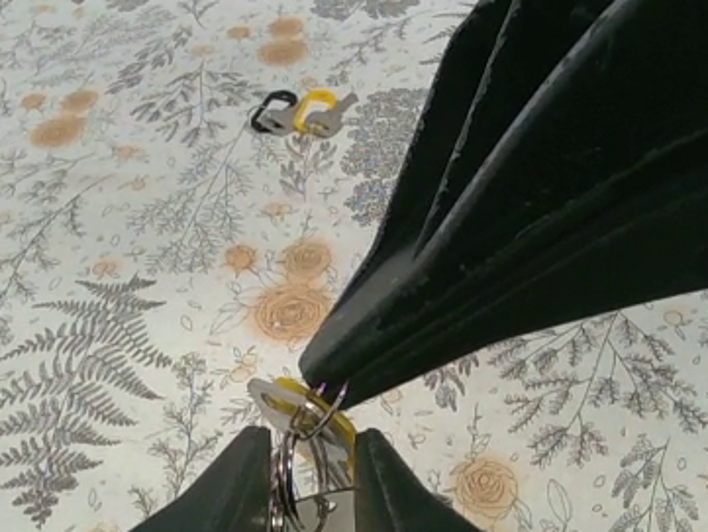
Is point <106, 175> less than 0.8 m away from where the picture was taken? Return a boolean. true
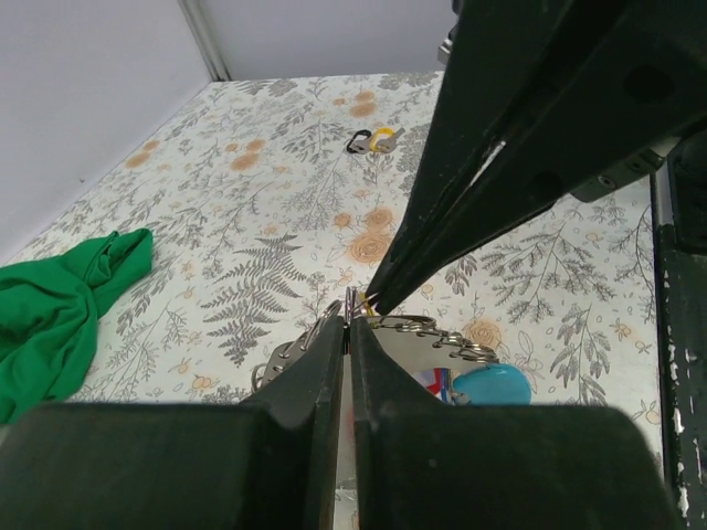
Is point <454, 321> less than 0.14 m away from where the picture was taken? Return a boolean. false
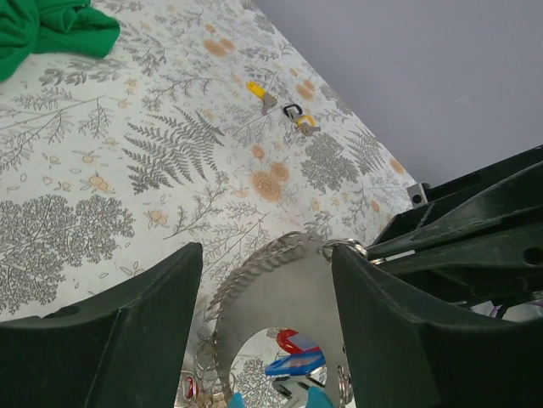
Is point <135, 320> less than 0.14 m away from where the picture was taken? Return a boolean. true
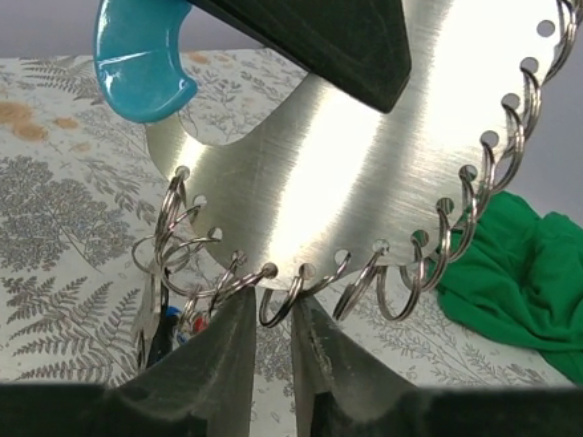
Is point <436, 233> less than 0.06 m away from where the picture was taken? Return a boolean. false
